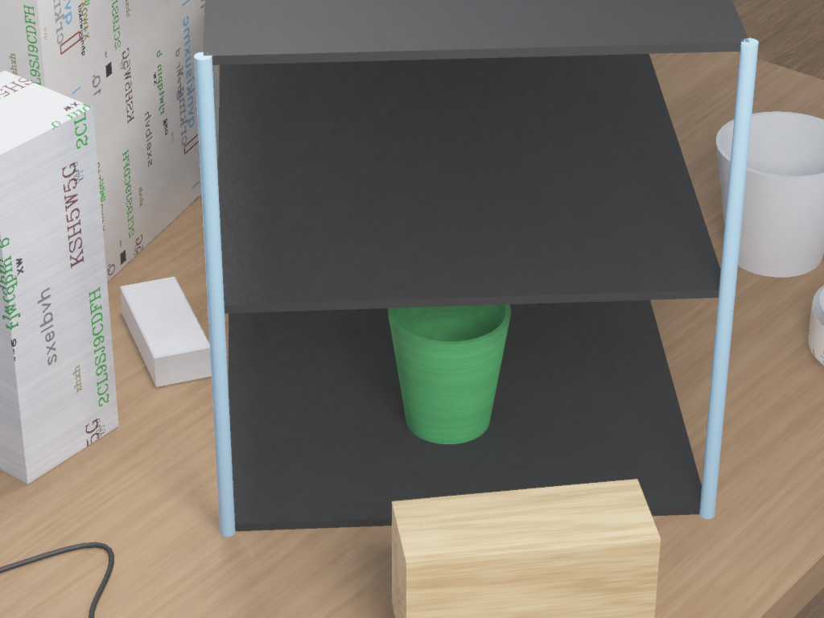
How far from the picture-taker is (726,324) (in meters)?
1.223

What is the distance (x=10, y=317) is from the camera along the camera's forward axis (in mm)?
1256

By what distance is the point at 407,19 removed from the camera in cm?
115.8

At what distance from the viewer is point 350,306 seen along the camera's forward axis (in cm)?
120.7

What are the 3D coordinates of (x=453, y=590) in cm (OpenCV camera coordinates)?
(2.1, 14.2, 116.5)

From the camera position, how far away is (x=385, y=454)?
1.335 m

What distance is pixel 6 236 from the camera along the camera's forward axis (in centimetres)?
123.1

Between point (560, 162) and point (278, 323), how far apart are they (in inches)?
8.97

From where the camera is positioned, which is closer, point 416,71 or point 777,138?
point 416,71

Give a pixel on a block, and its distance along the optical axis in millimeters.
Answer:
(166, 331), 1410 millimeters

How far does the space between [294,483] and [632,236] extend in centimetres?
23.8

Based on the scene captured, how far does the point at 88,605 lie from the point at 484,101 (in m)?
0.391

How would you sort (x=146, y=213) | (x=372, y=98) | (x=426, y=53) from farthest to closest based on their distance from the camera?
1. (x=146, y=213)
2. (x=372, y=98)
3. (x=426, y=53)

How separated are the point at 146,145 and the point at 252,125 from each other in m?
0.158

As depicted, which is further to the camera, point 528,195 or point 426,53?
point 528,195

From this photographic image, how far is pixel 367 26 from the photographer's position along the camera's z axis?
1.151 meters

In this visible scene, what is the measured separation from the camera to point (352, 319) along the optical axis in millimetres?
1454

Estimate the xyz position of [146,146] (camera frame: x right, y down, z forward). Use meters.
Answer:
(-0.173, -0.106, 1.506)
